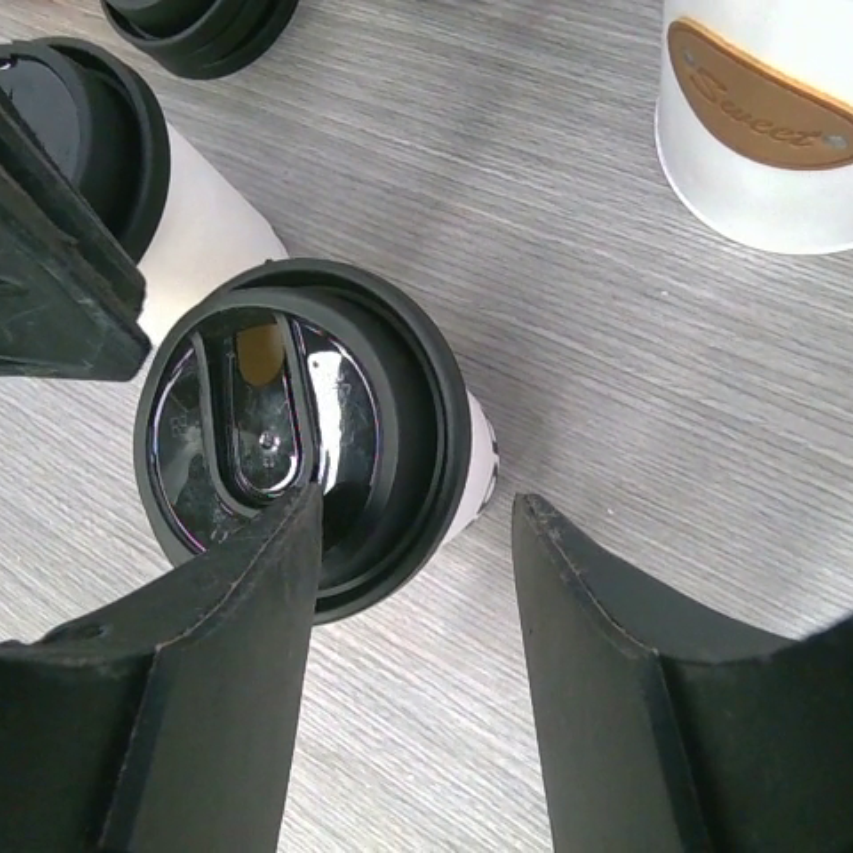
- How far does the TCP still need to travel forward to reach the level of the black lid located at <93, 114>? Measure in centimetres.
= 10.1
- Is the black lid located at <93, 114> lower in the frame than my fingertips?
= no
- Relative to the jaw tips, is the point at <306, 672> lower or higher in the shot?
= lower
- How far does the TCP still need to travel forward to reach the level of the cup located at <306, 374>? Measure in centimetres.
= 2.8
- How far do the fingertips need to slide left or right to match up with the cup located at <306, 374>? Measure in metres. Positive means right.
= -0.024
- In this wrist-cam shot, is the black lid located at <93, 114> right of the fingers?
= no
